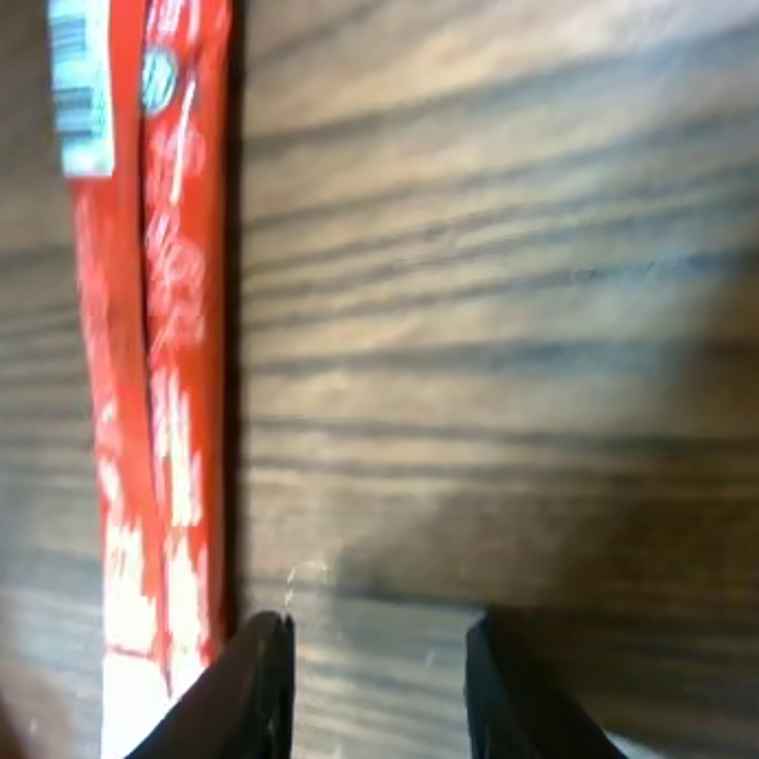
<question>Am I to the right of the packet near (x=159, y=330), meaning I should slide left?</question>
<answer>yes</answer>
<question>vertical gripper-frame offset to the packet near (x=159, y=330)? No need to be exact. Tell me briefly.</question>
<answer>35 mm up.</answer>
<question>Ignoring left-right and up-down, how far ahead of the fingers along the gripper's pointing direction is the packet near (x=159, y=330)? No need to be exact. Tell me briefly.</question>
<answer>Looks like 30 mm.</answer>
